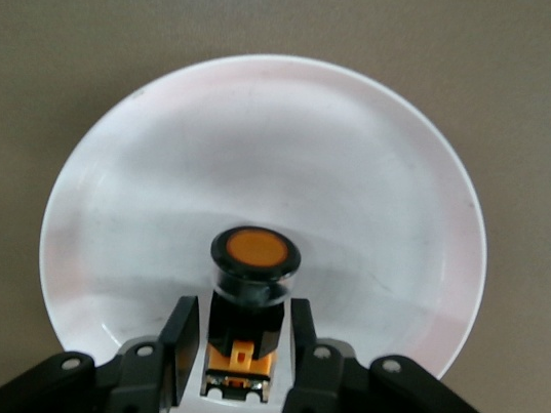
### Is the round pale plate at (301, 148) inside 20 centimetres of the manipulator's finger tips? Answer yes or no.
Yes.

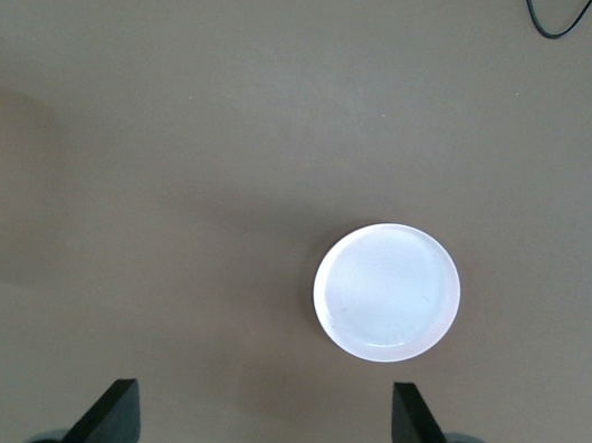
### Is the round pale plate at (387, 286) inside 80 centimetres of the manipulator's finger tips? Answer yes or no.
Yes.

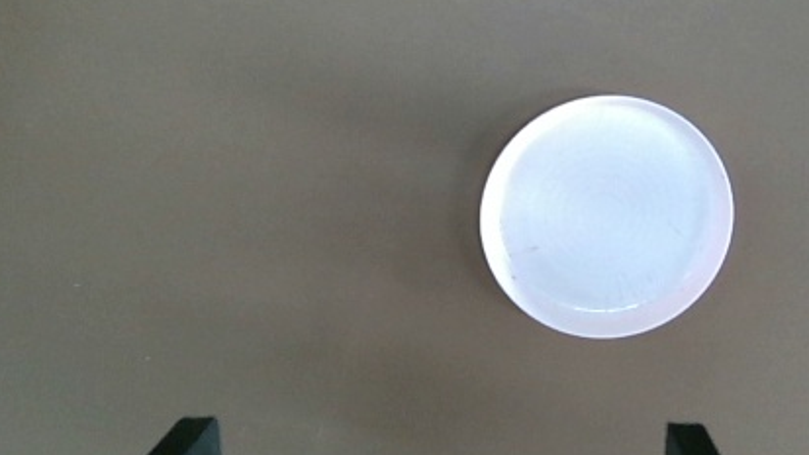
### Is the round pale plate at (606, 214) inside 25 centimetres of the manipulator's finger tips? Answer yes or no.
No.

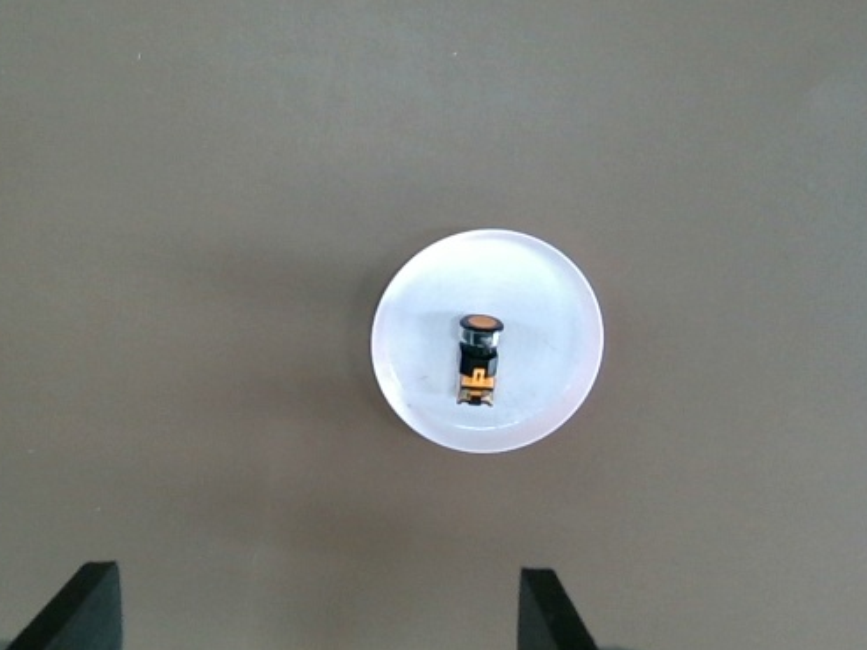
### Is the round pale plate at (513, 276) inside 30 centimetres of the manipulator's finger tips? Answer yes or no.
No.

